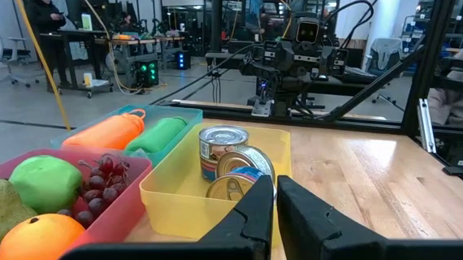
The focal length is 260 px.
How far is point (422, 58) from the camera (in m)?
0.641
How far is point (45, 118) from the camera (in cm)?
310.3
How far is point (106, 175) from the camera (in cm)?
34.3
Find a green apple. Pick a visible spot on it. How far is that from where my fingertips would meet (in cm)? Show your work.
Where the fingertips would meet: at (274, 184), depth: about 11.0 cm
Green apple: at (44, 183), depth: about 31.2 cm
Ahead = object depth - fingertip depth = 31.2 - 11.0 = 20.2 cm
Right of the fingertips: about -25.7 cm
Down from the fingertips: about 3.4 cm
Distance = sqrt(ahead^2 + right^2 + down^2) = sqrt(20.2^2 + (-25.7)^2 + 3.4^2) = 32.9 cm
